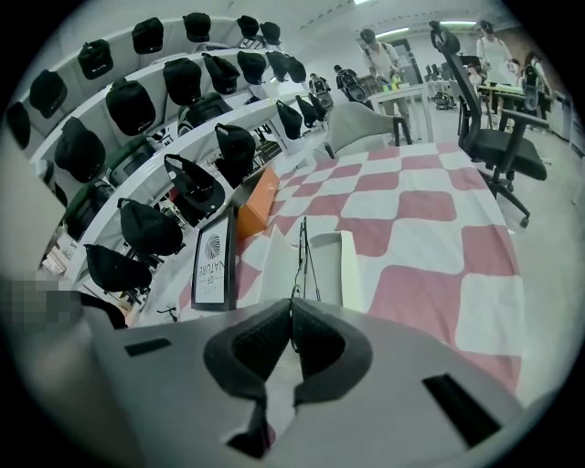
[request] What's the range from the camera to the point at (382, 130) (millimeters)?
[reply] Around 691 mm
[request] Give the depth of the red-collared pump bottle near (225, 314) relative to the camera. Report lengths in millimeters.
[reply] Not in this picture
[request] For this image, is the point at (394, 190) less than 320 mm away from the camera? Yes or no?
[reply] Yes
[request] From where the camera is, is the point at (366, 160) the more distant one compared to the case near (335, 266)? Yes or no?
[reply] Yes
